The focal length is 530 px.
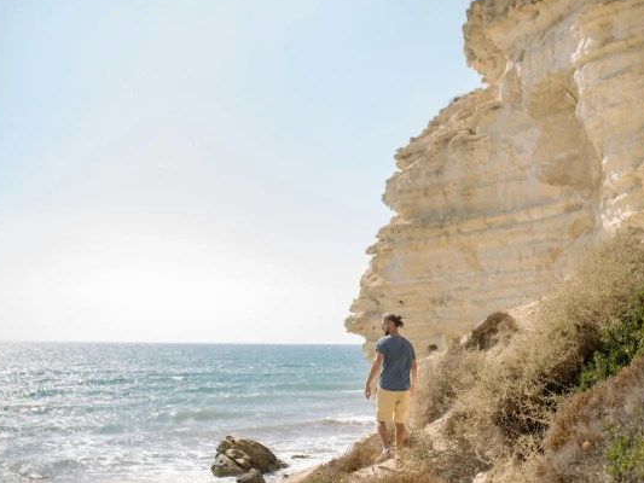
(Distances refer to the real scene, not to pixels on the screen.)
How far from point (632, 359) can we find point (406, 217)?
17277 mm

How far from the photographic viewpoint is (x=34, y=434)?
22.1 m

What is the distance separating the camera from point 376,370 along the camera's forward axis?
6853 millimetres

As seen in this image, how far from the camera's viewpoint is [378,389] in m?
6.65

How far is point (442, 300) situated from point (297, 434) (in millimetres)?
7529

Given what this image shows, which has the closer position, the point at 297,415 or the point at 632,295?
the point at 632,295

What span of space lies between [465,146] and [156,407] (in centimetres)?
2207

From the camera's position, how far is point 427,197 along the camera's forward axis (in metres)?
21.1

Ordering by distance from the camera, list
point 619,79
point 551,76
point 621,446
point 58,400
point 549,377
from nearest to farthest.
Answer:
1. point 621,446
2. point 549,377
3. point 619,79
4. point 551,76
5. point 58,400

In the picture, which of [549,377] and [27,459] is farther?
[27,459]

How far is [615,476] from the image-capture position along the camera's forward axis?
9.29ft

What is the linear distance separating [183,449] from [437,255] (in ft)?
36.2

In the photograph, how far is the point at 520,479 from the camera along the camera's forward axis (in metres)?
4.32

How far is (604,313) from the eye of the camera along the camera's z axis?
17.7 feet

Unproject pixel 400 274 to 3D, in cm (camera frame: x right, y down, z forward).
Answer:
(317, 131, 2090)

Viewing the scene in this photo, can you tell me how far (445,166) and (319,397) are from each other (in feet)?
67.3

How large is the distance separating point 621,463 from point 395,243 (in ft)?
60.4

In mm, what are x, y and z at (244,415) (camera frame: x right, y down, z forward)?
(-3629, 8439, 26648)

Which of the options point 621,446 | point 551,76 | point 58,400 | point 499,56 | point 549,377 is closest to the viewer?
point 621,446

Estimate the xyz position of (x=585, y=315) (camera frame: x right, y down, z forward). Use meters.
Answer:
(2.87, 0.81, 5.52)

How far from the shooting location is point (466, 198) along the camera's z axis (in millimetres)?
19837

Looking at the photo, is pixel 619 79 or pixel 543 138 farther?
pixel 543 138

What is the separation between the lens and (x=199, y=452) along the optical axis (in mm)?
17555
